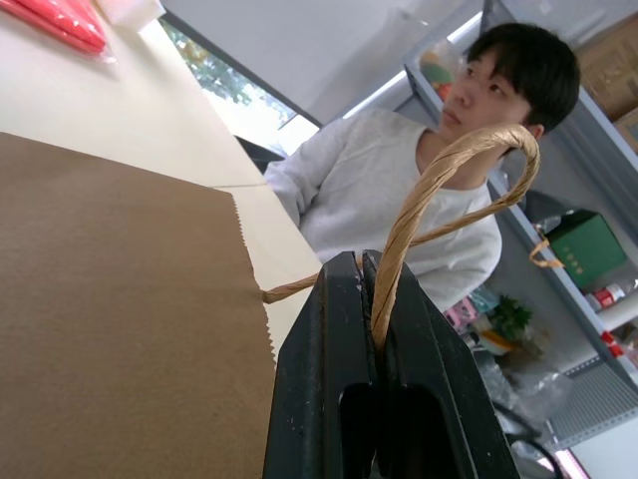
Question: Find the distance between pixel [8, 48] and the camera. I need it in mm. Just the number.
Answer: 320

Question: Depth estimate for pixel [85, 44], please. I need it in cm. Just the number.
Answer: 39.8

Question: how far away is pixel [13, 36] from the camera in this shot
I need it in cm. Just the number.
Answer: 33.4

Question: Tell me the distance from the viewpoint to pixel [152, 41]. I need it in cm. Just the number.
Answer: 58.8

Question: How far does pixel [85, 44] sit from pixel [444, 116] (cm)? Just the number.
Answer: 57.3

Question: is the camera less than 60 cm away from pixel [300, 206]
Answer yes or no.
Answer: No.

